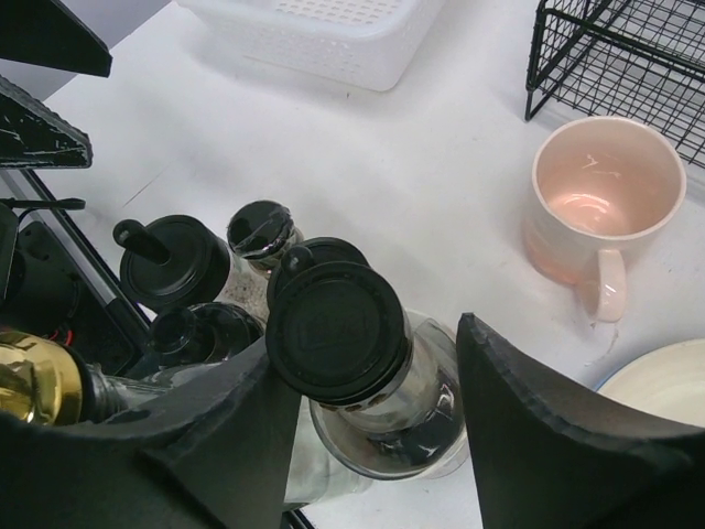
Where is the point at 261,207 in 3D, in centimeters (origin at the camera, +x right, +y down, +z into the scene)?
(-5.6, -3.5, 30.2)

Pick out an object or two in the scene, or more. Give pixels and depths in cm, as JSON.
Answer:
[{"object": "upright black-capped bottle", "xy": [337, 331], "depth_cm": 10.2}, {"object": "gold-capped bottle", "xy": [11, 374], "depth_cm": 10.3}]

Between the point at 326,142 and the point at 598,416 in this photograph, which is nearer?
the point at 598,416

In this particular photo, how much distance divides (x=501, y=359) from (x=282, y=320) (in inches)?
1.92

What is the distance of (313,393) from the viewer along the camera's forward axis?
9.9 cm

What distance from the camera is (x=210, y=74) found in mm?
524

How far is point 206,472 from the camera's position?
2.69 inches

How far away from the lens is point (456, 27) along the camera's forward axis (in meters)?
0.470

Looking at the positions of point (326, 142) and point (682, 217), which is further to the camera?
point (326, 142)

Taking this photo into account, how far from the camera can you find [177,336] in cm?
24.3

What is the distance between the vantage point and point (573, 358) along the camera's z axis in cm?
32.0

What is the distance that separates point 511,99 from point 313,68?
0.194 metres

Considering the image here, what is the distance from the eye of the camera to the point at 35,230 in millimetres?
484

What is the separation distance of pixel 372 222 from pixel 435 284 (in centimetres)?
7.9

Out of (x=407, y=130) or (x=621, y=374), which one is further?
(x=407, y=130)

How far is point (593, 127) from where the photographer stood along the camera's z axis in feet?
0.965

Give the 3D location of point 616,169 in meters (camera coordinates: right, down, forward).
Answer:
(0.183, -0.066, 0.316)

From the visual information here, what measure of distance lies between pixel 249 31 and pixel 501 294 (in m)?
0.315
